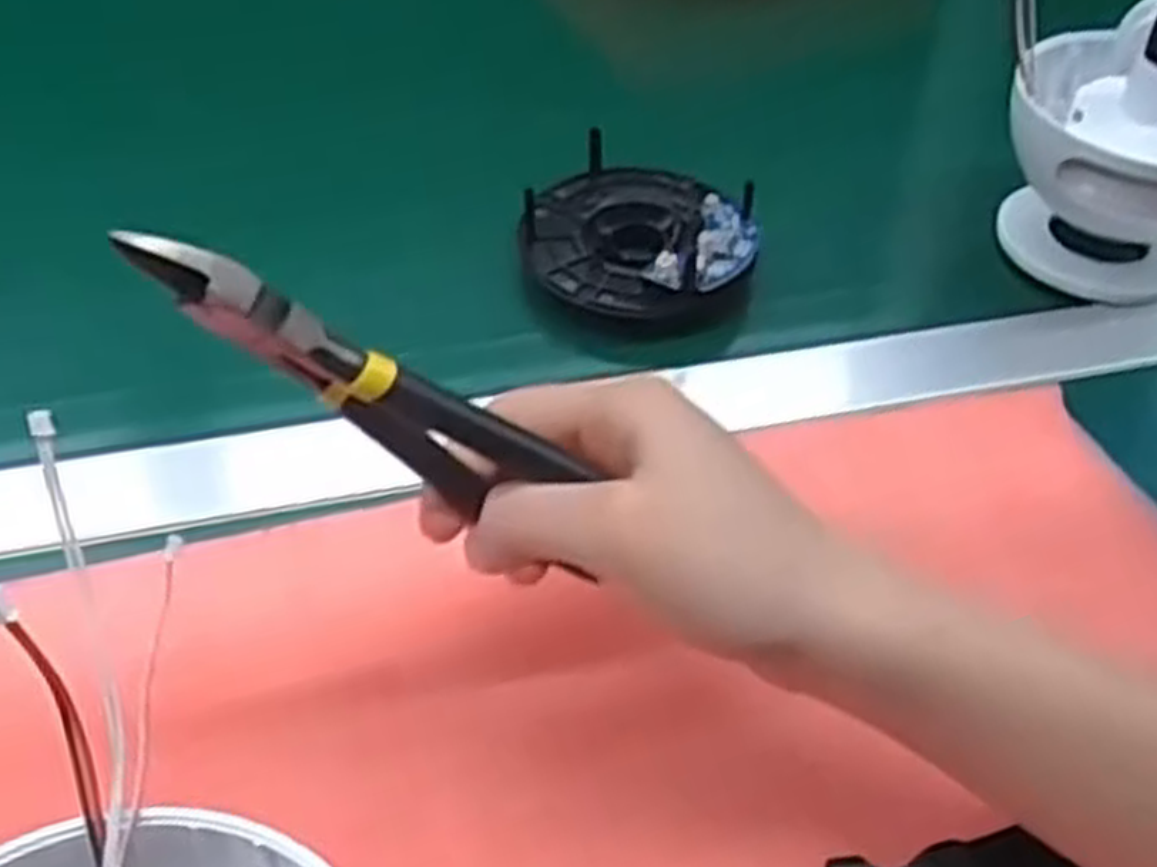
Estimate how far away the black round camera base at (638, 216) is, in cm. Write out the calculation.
Endpoints: (522, 198), (749, 278)
Real size ≈ 10.8 cm
Apparent size = sqrt((749 - 522)^2 + (278 - 198)^2) = 241 px
Focal length ≈ 1140 px
Depth = focal length * real size / apparent size = 1140 * 10.8 / 241 = 51.1 cm
